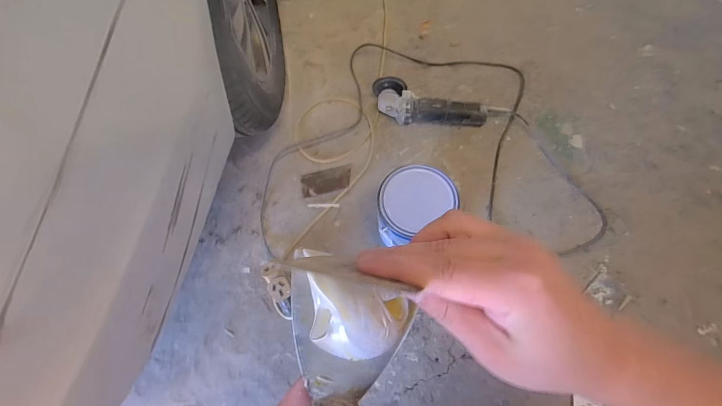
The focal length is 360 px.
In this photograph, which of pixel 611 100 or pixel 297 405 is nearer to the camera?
pixel 297 405

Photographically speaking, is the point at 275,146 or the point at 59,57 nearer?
the point at 59,57

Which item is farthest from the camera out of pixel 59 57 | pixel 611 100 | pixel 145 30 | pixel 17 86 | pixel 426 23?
pixel 426 23

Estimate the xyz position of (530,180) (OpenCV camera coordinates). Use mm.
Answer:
(407, -53, 856)

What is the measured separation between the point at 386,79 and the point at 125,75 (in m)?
0.70

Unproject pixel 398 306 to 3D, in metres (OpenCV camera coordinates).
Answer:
(0.027, 0.073, 0.251)

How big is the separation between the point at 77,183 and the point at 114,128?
61mm

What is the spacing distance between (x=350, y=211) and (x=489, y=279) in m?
0.67

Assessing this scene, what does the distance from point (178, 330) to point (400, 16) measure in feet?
3.49

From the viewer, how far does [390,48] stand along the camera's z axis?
106.5 centimetres

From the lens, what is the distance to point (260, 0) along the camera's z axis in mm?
931

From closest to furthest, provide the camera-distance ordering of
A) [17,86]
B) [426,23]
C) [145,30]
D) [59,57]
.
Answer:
[17,86] < [59,57] < [145,30] < [426,23]

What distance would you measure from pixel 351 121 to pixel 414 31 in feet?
1.27

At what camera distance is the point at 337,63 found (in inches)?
41.63

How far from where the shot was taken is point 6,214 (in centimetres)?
23.7

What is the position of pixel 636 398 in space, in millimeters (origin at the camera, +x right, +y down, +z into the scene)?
(146, 103, 189)

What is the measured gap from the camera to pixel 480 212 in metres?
0.83

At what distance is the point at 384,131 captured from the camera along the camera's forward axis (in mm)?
937

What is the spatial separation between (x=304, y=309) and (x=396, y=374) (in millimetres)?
532

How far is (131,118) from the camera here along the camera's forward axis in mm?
336

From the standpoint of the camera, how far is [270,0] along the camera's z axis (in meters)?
0.98

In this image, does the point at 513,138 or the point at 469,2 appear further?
the point at 469,2

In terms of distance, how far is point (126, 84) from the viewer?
32.8 cm
